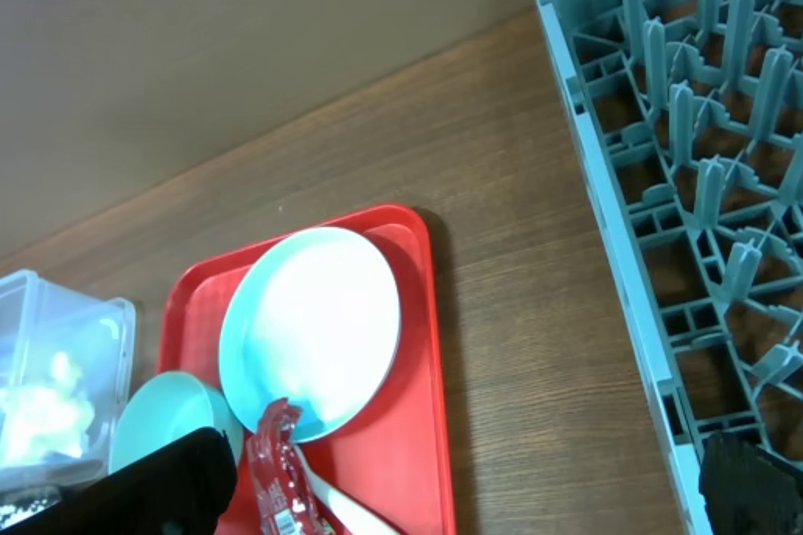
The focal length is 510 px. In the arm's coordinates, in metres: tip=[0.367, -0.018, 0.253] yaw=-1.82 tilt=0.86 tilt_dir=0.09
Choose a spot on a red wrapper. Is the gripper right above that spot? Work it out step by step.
Red wrapper: at (290, 503)
Where the gripper would land: (607, 461)
Error right in the picture ≈ -0.226 m
Error up in the picture ≈ -0.031 m
Picture right, in the arm's axes = (cos(yaw), sin(yaw)) = (cos(-1.82), sin(-1.82)) = (-0.247, -0.969)
Picture up, in the arm's axes = (-sin(yaw), cos(yaw)) = (0.969, -0.247)
Move = error right · picture right + error up · picture up = -0.226 · (-0.247, -0.969) + (-0.031) · (0.969, -0.247) = (0.026, 0.227) m
Goal = tip + move = (0.367, -0.018) + (0.026, 0.227) = (0.393, 0.209) m
Length of the move = √(0.026² + 0.227²) = 0.228 m
Lined up (within 0.02 m)? 0.228 ≥ 0.02, so no
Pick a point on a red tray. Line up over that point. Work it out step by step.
Red tray: at (380, 458)
Where the gripper would land: (607, 461)
Error right in the picture ≈ -0.169 m
Error up in the picture ≈ 0.001 m
Picture right, in the arm's axes = (cos(yaw), sin(yaw)) = (cos(-1.82), sin(-1.82)) = (-0.247, -0.969)
Picture up, in the arm's axes = (-sin(yaw), cos(yaw)) = (0.969, -0.247)
Move = error right · picture right + error up · picture up = -0.169 · (-0.247, -0.969) + 0.001 · (0.969, -0.247) = (0.043, 0.164) m
Goal = tip + move = (0.367, -0.018) + (0.043, 0.164) = (0.410, 0.146) m
Length of the move = √(0.043² + 0.164²) = 0.170 m
Already lined up (within 0.02 m)? 0.170 ≥ 0.02, so no
